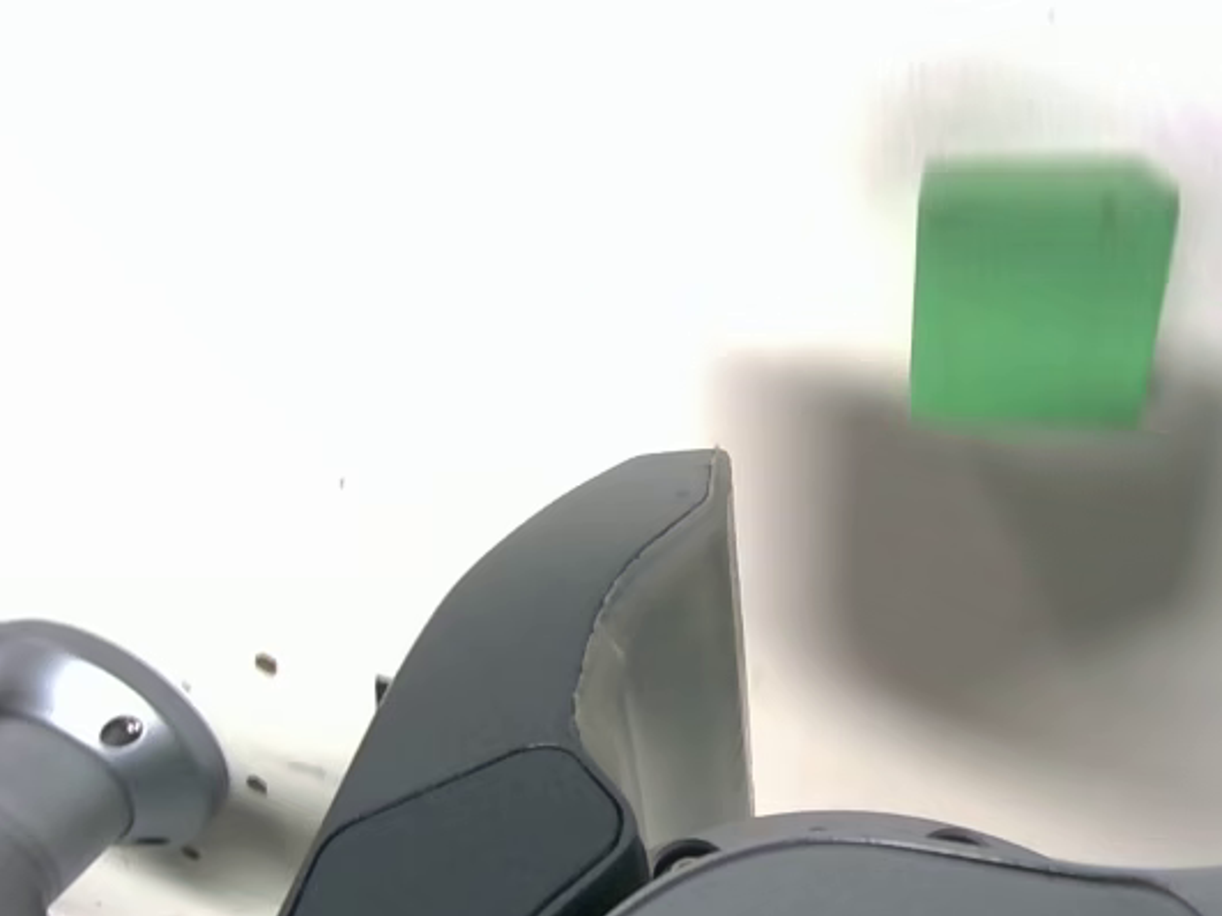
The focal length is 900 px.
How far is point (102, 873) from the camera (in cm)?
40.0
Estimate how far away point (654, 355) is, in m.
0.213
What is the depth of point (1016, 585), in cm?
22.3
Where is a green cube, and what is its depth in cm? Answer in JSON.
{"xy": [1041, 254], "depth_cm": 14.5}
